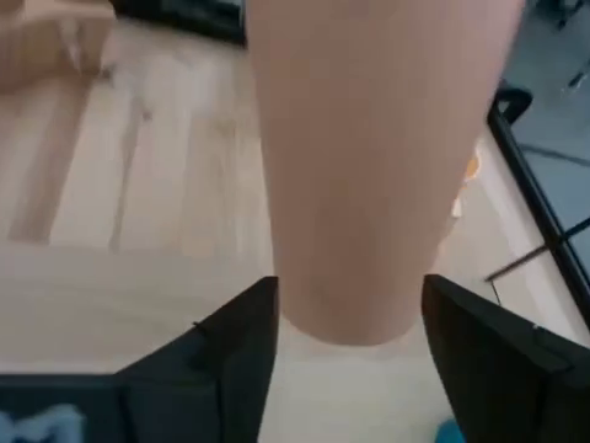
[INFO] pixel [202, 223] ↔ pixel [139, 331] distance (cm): 12.7
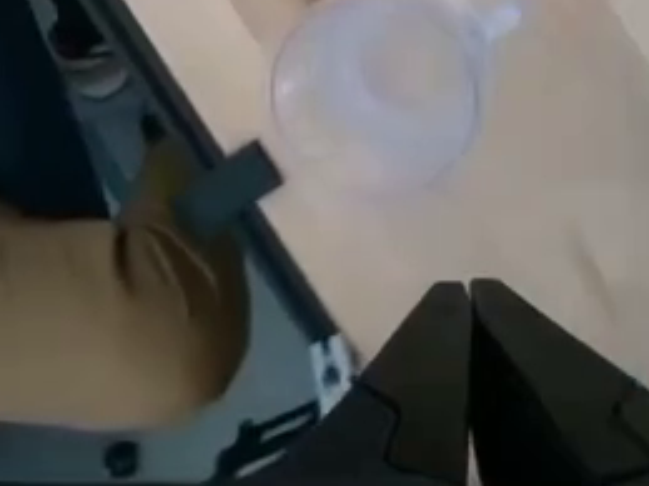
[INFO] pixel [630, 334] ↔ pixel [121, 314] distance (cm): 35.7
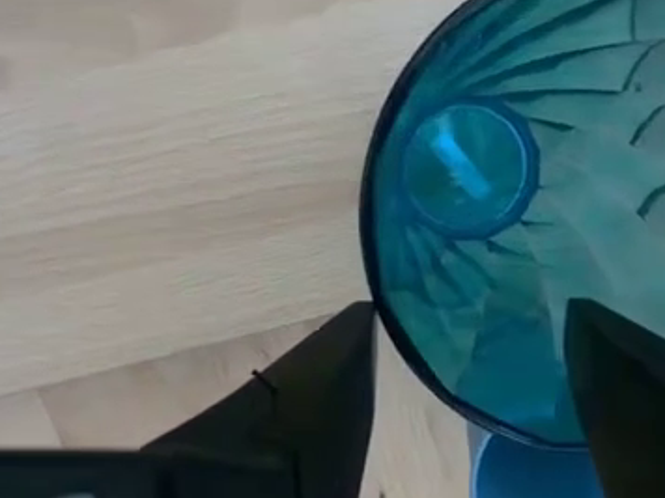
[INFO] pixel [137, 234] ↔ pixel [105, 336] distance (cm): 4.8
